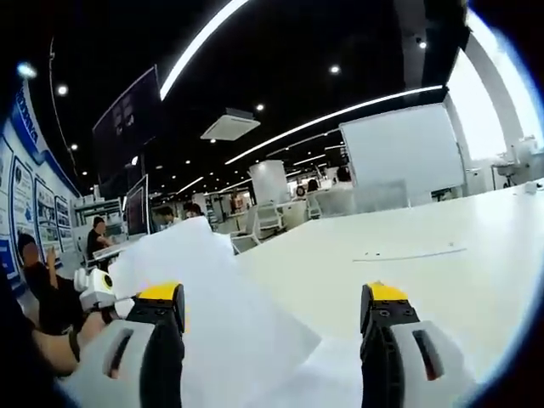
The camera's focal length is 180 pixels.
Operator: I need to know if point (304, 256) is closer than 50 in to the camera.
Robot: yes
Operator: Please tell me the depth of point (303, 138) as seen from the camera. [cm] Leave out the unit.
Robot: 503.7
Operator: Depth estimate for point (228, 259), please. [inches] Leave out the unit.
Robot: 10.3
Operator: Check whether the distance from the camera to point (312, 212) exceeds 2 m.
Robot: yes
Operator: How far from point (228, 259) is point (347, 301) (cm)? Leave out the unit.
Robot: 20.1
